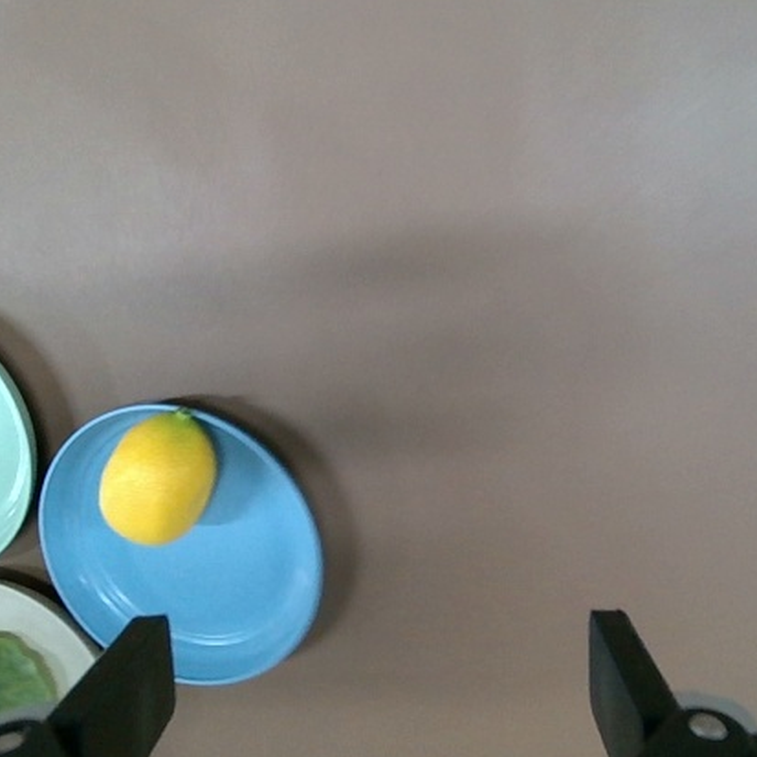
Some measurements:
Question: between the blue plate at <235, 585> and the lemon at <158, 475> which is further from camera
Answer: The blue plate is the more distant one.

